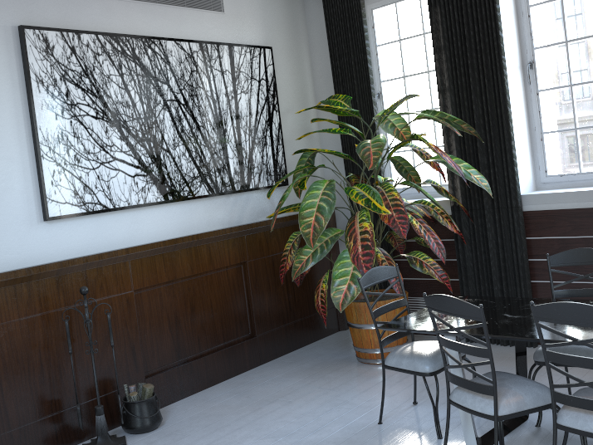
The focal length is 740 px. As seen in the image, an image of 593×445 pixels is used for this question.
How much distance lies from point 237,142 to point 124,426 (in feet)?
8.26

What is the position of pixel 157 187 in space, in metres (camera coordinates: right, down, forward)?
(-1.05, -0.27, 5.50)

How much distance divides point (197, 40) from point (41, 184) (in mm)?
1922

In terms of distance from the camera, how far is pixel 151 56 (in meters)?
5.52

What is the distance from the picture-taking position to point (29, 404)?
4575 millimetres

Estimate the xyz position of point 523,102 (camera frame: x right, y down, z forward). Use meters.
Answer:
(1.86, -0.99, 6.11)

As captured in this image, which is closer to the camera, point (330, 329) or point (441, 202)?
point (441, 202)

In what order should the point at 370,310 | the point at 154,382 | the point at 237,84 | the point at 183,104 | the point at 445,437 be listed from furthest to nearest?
the point at 237,84, the point at 183,104, the point at 154,382, the point at 370,310, the point at 445,437

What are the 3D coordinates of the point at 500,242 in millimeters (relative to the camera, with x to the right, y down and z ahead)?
(1634, 161, 6003)

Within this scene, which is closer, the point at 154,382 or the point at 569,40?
the point at 154,382

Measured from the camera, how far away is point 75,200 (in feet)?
16.1

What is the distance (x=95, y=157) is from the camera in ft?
16.6

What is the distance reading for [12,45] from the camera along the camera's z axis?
15.2 ft

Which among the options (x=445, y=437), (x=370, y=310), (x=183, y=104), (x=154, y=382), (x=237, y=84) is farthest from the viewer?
(x=237, y=84)

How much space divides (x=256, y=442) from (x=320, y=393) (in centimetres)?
93

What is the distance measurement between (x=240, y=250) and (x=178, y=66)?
1610 mm

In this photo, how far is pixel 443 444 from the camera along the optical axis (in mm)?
4206

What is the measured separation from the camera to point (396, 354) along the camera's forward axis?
4.51 m

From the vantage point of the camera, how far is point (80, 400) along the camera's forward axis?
488 centimetres

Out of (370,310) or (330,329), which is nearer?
(370,310)

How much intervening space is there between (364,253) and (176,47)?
220 cm

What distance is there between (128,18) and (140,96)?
0.59 m

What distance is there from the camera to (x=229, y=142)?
6.16 m
